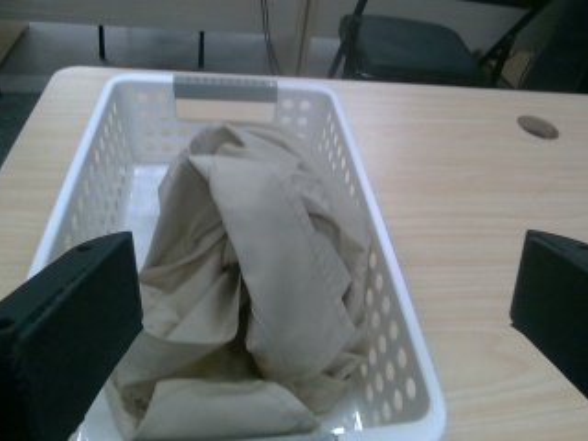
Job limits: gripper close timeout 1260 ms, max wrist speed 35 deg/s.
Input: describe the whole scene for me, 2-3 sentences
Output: A light wood-grain table holds a white basket with holes in its sides and a bundle of beige fabric inside. Two dark gripper fingers come in from the left and right edges. Behind the table there's a dark chair, and the tabletop has a round dark spot near the far right.
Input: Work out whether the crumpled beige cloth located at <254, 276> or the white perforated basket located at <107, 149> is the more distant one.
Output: white perforated basket
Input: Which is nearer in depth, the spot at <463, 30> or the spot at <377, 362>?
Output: spot at <377, 362>
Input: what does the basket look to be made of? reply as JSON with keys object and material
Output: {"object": "basket", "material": "plastic"}
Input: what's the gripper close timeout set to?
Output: 1260 ms
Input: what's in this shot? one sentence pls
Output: A crumpled piece of beige fabric sits in a white perforated basket on a light wood-look table, with dark gripper fingers at both sides.
